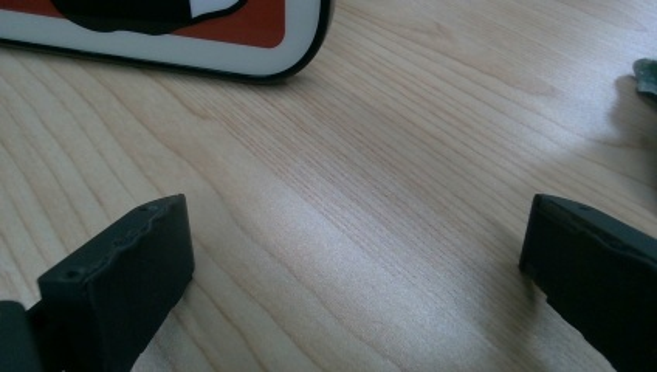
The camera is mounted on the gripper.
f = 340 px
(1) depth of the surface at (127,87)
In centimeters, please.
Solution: 12.5 centimeters, roughly.
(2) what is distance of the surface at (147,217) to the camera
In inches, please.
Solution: Approximately 2.6 inches.
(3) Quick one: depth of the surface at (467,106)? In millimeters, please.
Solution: Approximately 121 millimeters.
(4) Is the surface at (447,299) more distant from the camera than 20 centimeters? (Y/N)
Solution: N
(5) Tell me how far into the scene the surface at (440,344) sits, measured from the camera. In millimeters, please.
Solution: 86 millimeters.
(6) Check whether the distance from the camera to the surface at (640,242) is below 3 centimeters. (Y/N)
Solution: N
